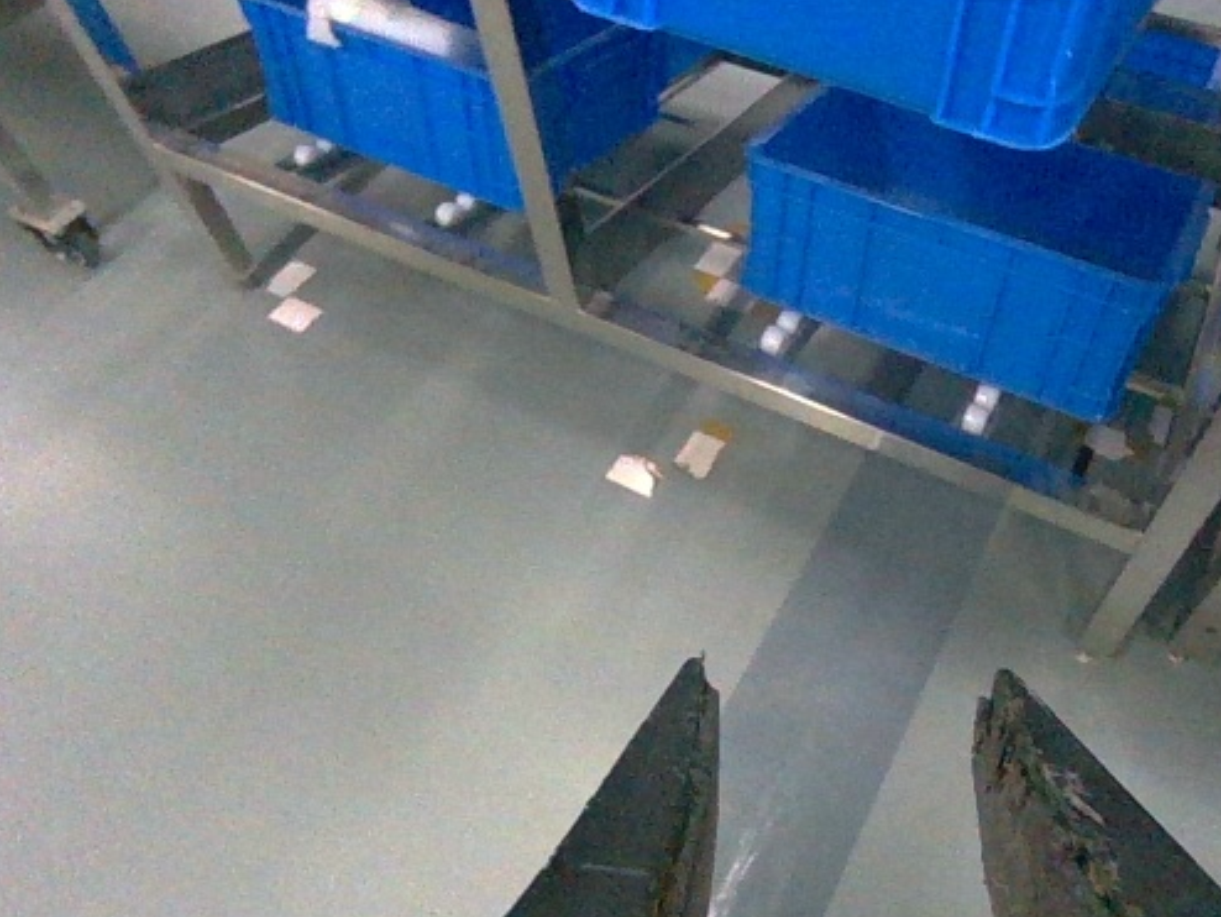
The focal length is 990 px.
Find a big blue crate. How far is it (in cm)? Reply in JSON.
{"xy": [1022, 270], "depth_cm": 90.3}
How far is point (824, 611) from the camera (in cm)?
114.1
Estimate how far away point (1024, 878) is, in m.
0.086
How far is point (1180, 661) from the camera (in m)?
1.099
